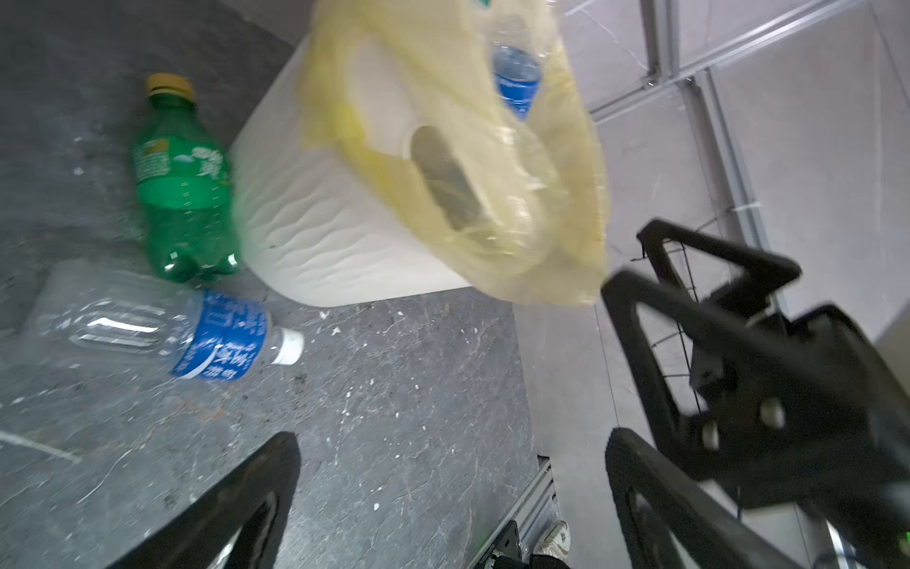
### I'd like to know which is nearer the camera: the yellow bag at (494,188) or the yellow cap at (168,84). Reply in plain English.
For the yellow bag at (494,188) versus the yellow cap at (168,84), closer to the camera is the yellow bag.

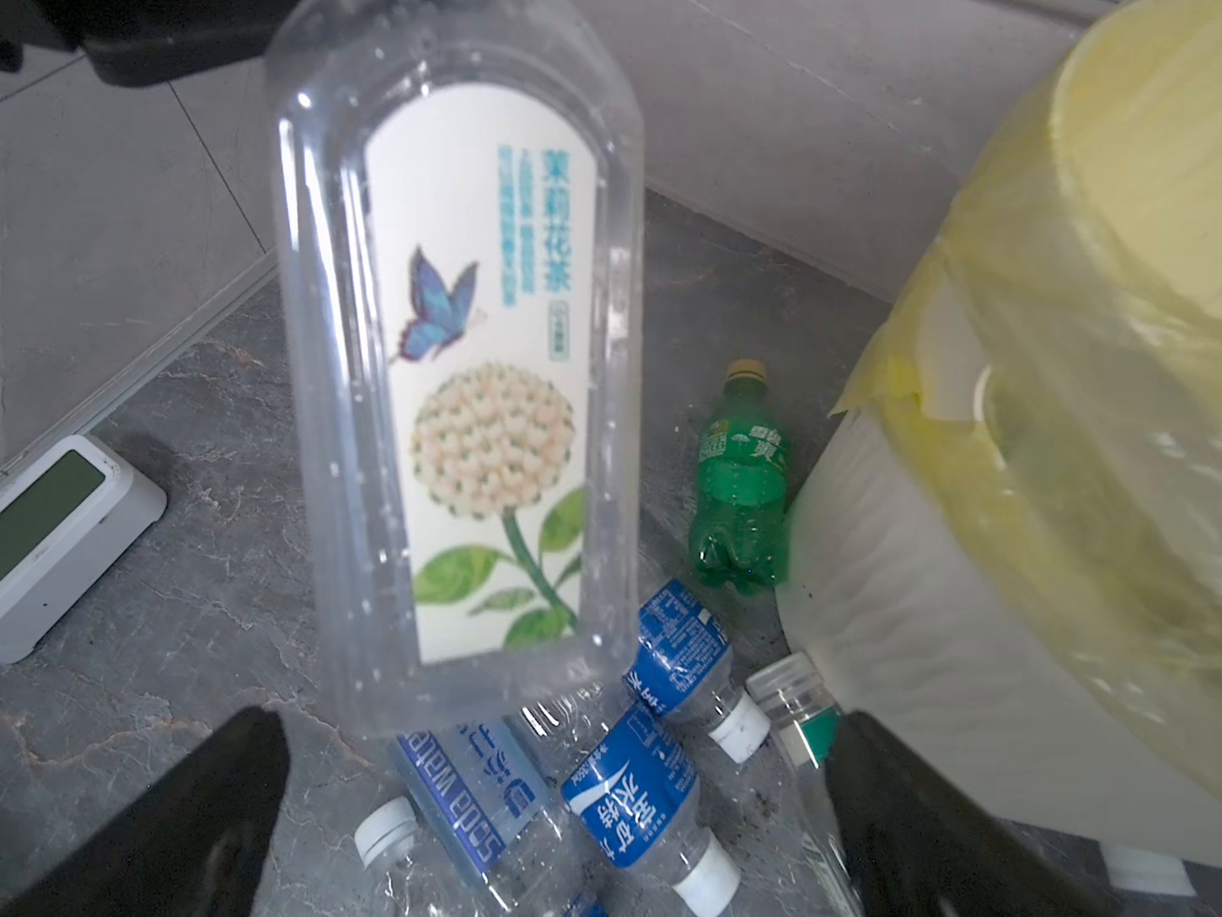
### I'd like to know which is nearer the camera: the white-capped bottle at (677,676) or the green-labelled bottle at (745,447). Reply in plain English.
For the white-capped bottle at (677,676) versus the green-labelled bottle at (745,447), closer to the camera is the white-capped bottle.

